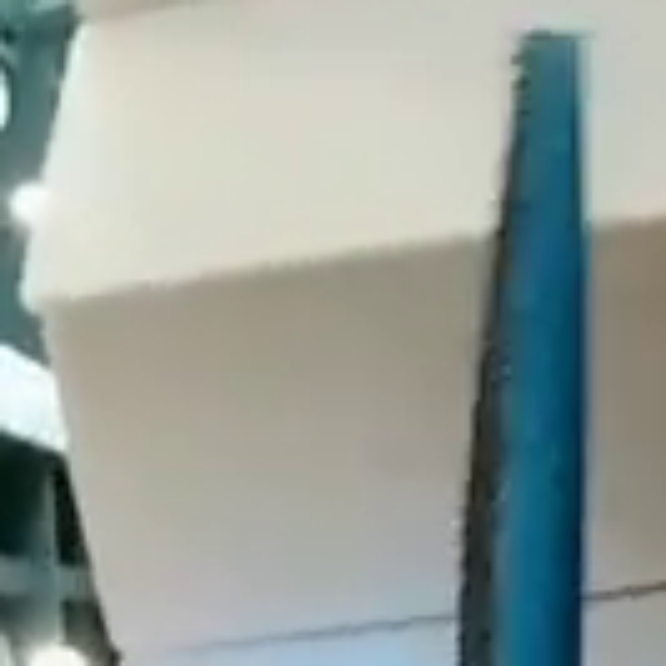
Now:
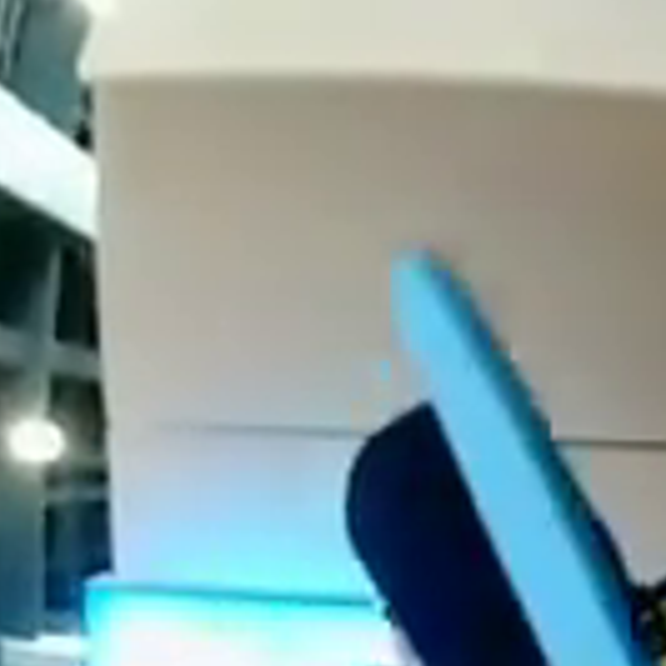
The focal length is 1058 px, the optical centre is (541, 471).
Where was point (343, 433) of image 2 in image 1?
[348, 626]
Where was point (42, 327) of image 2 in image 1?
[46, 556]
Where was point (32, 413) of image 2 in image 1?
[49, 641]
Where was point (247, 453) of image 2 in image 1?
[261, 665]
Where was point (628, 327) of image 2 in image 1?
[630, 470]
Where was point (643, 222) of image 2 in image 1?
[625, 359]
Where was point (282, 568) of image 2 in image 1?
out of view
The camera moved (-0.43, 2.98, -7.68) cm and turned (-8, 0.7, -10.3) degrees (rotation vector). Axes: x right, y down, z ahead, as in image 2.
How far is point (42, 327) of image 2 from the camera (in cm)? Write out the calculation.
In image 1: (46, 556)
Lens distortion: too large to triangulate
Depth by eye ~ 676.2 cm
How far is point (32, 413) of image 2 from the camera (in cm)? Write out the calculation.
In image 1: (49, 641)
Lens distortion: too large to triangulate
Depth by eye ~ 673.7 cm
